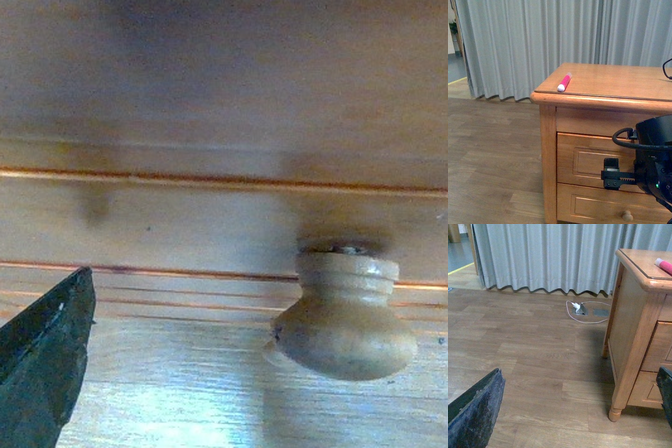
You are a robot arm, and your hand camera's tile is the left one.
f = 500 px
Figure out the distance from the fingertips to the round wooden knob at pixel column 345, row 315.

That's about 2.0 cm.

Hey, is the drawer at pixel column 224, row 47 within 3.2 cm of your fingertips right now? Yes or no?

No.

